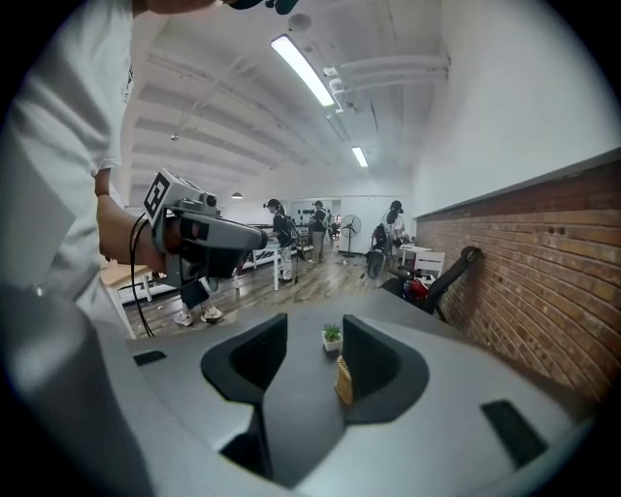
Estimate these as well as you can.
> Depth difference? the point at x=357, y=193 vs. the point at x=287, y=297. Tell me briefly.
Depth difference is 2.68m.
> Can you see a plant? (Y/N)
Y.
